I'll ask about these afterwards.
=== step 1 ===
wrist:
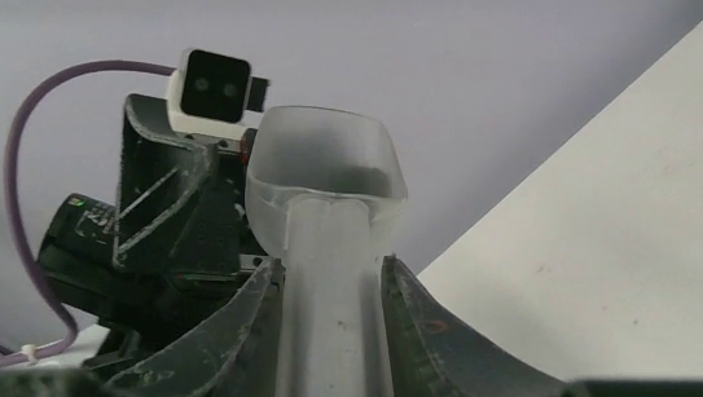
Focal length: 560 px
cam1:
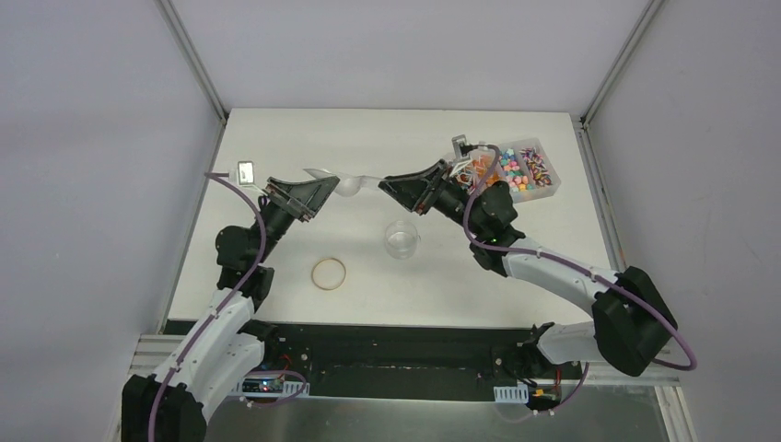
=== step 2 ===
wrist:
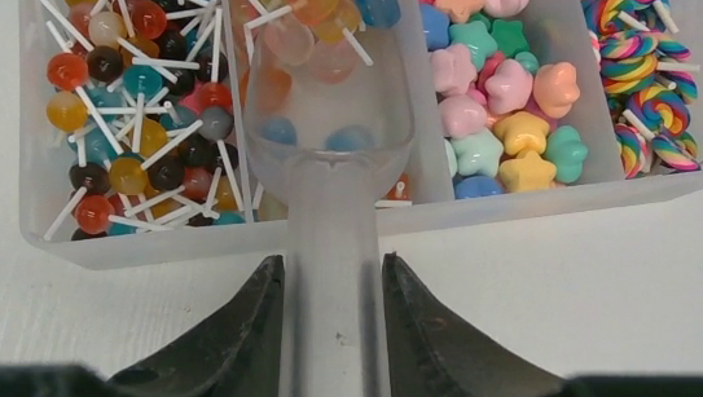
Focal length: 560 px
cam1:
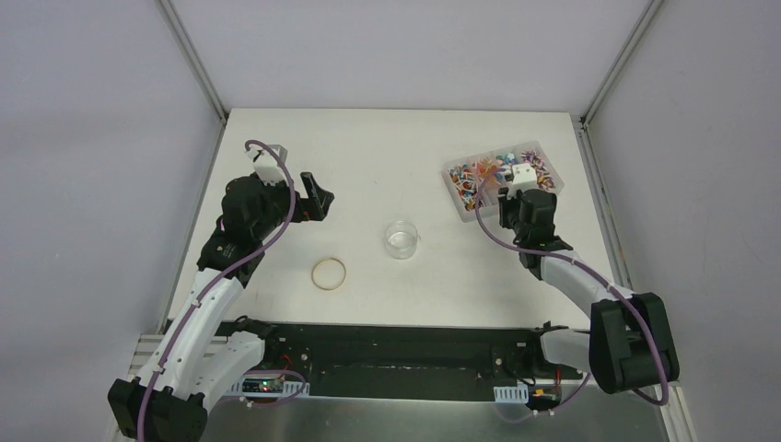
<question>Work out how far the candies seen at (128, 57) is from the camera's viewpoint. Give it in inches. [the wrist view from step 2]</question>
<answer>about 8.7 inches</answer>
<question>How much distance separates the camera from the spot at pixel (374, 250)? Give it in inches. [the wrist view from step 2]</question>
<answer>about 5.8 inches</answer>
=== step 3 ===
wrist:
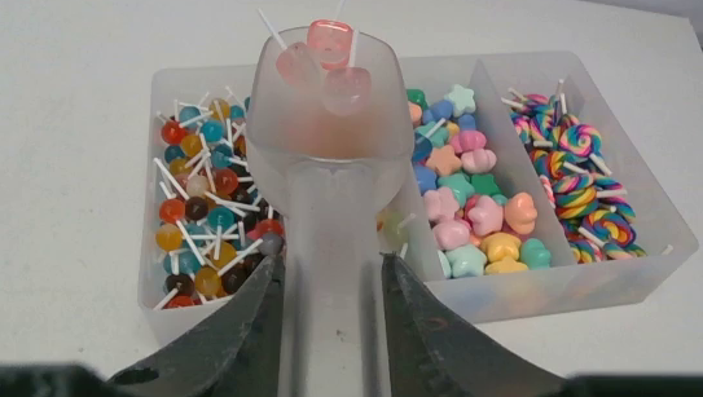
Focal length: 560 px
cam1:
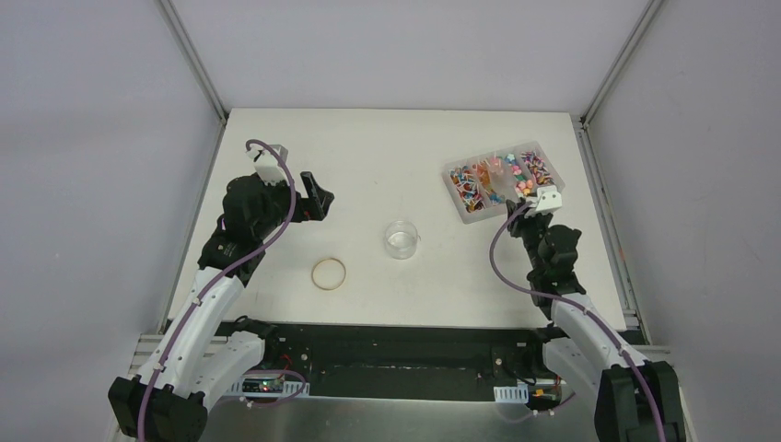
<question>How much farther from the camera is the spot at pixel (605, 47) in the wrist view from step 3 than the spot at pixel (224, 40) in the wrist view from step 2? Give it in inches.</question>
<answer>10.6 inches</answer>
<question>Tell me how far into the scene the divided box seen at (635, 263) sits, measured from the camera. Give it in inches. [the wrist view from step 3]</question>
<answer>about 11.7 inches</answer>
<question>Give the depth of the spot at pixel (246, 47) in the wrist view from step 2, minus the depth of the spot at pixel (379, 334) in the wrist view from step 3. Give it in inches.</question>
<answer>3.4 inches</answer>
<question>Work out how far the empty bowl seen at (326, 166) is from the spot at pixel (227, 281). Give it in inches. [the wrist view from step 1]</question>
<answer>about 5.5 inches</answer>
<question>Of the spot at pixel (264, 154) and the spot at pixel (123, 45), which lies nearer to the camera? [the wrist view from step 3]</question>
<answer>the spot at pixel (264, 154)</answer>
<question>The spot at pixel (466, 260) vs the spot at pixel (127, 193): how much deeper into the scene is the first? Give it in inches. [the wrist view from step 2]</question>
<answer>about 1.9 inches</answer>
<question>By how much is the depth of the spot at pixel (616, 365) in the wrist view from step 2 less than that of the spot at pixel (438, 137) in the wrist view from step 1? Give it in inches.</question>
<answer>19.3 inches</answer>
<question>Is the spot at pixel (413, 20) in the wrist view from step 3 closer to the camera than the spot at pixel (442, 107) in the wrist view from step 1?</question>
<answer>yes</answer>
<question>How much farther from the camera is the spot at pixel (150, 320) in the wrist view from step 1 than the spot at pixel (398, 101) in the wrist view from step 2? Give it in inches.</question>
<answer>6.2 inches</answer>
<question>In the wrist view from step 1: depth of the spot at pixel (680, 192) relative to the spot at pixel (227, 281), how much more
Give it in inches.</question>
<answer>about 9.6 inches</answer>
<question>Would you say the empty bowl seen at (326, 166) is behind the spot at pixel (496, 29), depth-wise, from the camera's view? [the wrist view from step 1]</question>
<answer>no</answer>
